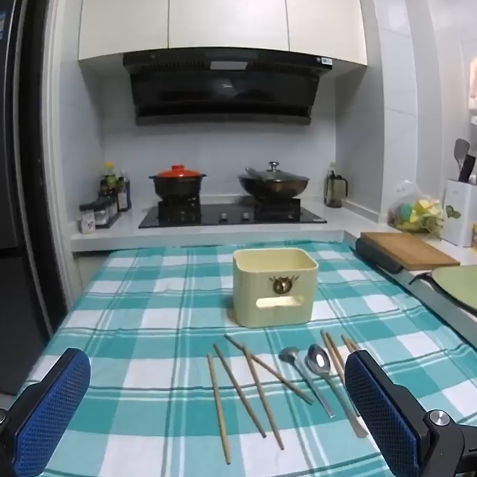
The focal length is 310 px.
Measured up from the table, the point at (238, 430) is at 0 cm.
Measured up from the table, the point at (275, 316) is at 2 cm.
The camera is 34 cm above the table.
